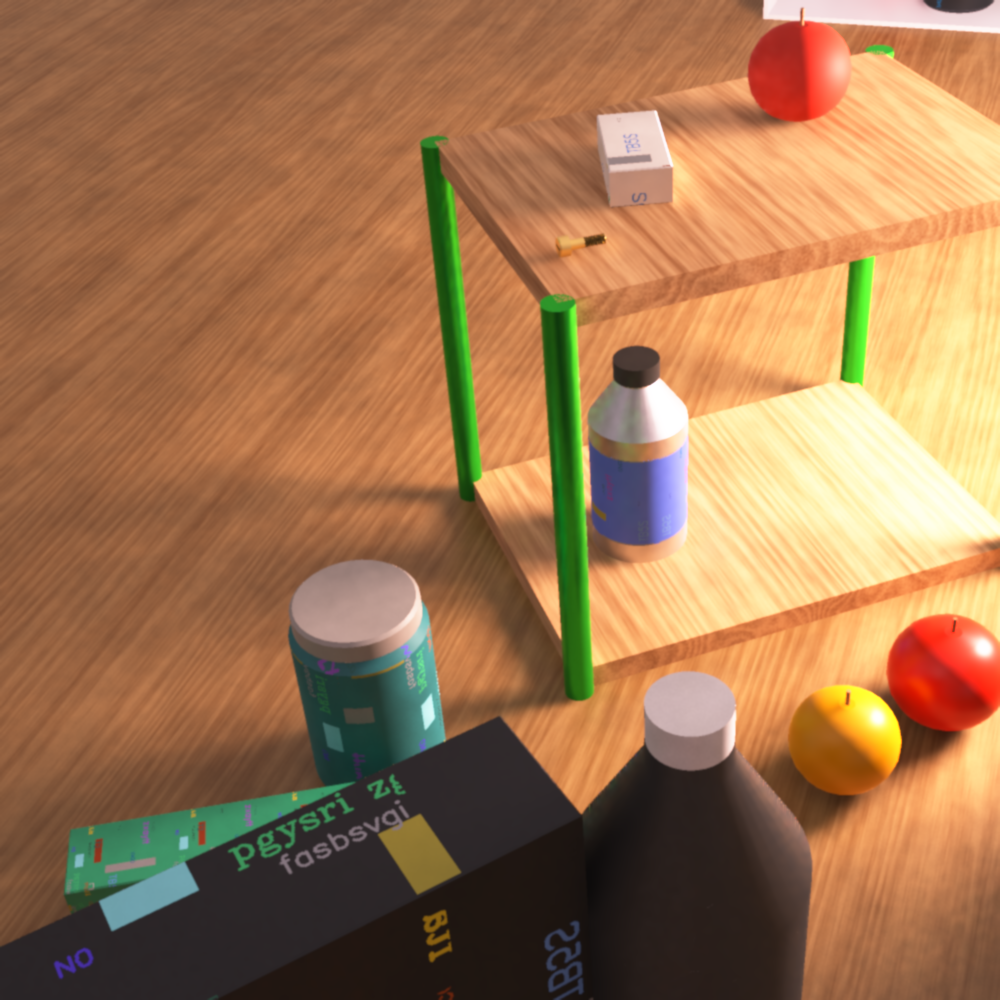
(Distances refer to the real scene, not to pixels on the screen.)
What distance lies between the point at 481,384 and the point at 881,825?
1.744ft

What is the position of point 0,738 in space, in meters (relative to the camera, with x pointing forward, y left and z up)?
(0.938, 0.316, -0.151)

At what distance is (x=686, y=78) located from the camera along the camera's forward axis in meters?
1.71

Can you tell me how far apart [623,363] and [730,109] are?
6.92 inches

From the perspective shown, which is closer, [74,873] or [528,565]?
[74,873]

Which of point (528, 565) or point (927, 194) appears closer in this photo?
point (927, 194)

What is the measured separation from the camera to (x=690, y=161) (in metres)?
0.89

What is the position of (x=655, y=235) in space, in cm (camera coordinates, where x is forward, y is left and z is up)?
(81.5, -8.5, 14.5)

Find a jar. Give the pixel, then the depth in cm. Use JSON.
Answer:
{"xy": [364, 669], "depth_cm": 80.3}

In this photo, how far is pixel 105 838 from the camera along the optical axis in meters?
0.82

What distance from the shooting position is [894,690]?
2.864 ft

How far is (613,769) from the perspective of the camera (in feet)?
2.89

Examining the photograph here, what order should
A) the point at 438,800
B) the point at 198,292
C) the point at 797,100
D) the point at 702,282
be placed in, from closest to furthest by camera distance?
the point at 438,800, the point at 702,282, the point at 797,100, the point at 198,292

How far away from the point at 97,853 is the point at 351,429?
18.20 inches

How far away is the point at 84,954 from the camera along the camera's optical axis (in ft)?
1.49

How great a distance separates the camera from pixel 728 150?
895 millimetres

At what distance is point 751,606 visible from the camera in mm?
960

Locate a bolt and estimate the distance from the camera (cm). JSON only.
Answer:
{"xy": [577, 243], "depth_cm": 79.9}

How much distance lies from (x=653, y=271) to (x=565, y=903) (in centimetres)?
38.4
